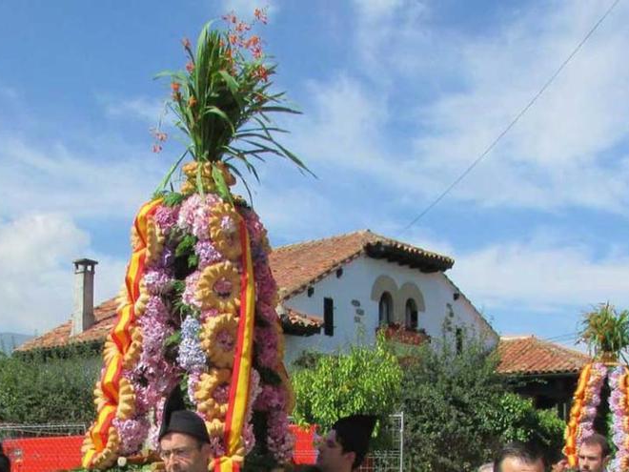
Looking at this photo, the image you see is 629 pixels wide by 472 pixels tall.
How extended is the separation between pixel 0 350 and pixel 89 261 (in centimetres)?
430

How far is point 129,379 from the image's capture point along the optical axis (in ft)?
21.8

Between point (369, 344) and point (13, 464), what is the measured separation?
14583 millimetres

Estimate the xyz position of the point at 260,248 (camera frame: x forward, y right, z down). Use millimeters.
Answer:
(7074, -389, 90)

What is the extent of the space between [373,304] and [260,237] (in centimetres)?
2206

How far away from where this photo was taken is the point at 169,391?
6.60 meters

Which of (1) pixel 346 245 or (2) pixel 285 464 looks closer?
(2) pixel 285 464

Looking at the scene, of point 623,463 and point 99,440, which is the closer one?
point 99,440

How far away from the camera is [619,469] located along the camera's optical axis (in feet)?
43.0

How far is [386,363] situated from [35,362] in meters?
10.5

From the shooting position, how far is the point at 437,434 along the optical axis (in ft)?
67.8

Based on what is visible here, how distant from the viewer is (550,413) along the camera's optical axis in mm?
25035

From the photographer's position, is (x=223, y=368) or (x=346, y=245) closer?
(x=223, y=368)

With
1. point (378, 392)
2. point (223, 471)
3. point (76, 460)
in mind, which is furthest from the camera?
point (378, 392)

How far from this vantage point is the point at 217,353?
645 cm

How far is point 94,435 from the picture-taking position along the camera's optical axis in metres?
6.58

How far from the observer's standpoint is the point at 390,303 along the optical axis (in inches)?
1176

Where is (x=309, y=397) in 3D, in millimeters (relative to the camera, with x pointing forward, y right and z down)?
(16145, -87, 2651)

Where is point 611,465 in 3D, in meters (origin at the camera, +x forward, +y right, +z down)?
(14.18, 4.25, 3.29)

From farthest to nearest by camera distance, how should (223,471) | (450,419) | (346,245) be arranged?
(346,245) > (450,419) > (223,471)

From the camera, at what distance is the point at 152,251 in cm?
675

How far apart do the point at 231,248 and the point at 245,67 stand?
1317mm

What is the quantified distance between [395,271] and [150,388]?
2381cm
